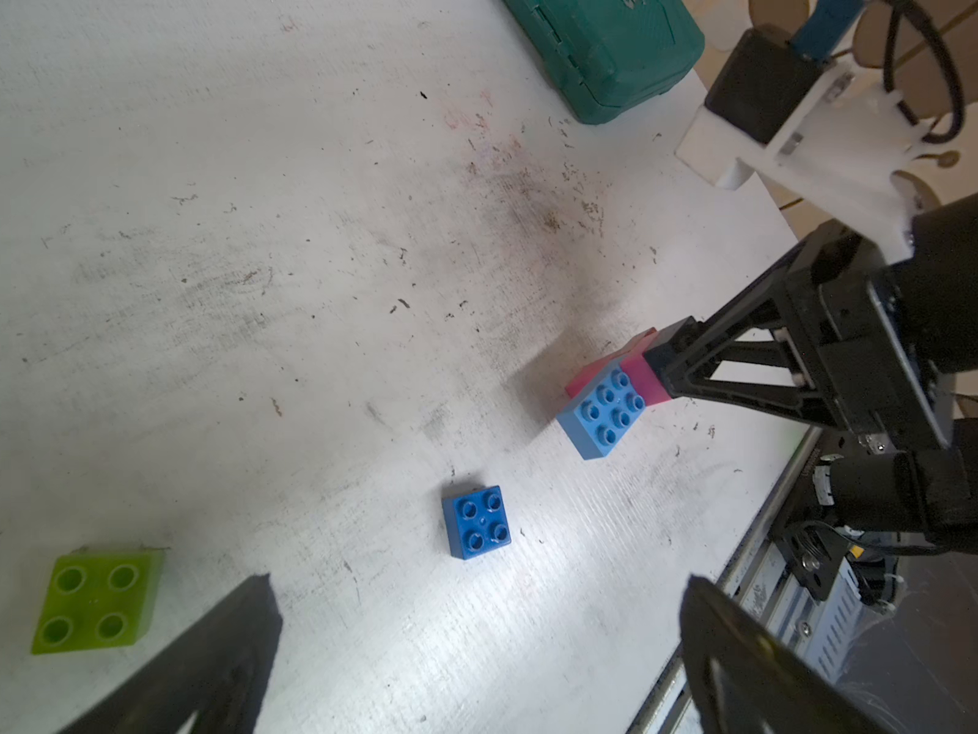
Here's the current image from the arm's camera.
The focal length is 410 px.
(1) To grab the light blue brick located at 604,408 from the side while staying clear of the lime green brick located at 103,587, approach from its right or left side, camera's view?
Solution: right
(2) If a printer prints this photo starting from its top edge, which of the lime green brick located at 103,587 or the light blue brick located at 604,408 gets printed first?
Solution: the light blue brick
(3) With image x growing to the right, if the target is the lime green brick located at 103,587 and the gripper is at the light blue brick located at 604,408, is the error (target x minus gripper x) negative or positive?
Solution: negative
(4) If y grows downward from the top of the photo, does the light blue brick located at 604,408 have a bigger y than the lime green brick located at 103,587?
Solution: no
